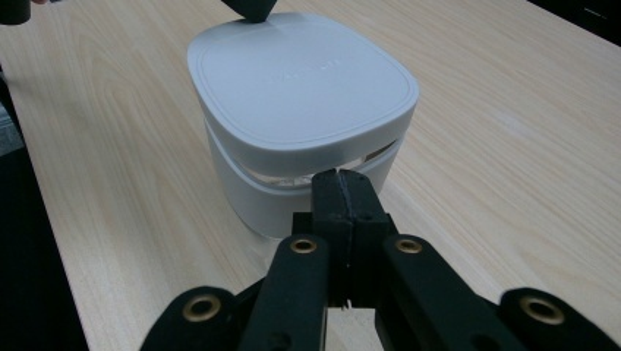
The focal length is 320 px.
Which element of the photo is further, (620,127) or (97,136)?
(620,127)

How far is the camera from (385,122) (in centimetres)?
10.9

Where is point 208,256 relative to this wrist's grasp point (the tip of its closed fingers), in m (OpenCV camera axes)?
(-0.070, 0.043, 0.081)

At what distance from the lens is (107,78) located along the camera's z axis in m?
0.278

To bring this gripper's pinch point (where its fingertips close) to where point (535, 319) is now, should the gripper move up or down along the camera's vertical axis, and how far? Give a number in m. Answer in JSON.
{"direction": "down", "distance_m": 0.017}

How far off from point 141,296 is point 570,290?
0.261m

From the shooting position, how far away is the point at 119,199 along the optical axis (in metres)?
0.211

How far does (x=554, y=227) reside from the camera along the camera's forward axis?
0.227 metres

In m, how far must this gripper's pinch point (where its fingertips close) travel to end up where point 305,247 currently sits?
0.044

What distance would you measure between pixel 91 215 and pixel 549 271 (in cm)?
29.9

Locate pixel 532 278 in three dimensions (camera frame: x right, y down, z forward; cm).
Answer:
(14.3, 6.7, 20.3)

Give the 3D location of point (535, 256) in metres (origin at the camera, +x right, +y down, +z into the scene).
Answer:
(0.151, 0.055, 0.212)

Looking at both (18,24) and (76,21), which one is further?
(76,21)

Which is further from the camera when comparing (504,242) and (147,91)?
(147,91)

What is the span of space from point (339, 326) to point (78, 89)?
0.278 meters

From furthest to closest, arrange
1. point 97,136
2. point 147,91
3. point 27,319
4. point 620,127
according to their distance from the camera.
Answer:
1. point 620,127
2. point 147,91
3. point 97,136
4. point 27,319

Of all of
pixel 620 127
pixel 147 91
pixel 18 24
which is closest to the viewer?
pixel 18 24

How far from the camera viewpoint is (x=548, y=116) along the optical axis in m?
0.300

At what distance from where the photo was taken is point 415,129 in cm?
27.3

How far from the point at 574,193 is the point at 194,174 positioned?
0.291 metres

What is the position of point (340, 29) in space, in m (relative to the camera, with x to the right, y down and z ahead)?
(0.013, -0.064, 0.140)

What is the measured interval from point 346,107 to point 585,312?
205 mm

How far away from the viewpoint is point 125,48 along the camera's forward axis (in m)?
0.304

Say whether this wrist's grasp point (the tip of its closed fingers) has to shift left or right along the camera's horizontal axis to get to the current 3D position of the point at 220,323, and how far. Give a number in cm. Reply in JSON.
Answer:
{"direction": "left", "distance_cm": 2.4}

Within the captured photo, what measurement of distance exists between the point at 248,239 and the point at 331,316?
0.069m

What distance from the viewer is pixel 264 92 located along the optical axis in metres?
0.114

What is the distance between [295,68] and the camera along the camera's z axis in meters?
0.123
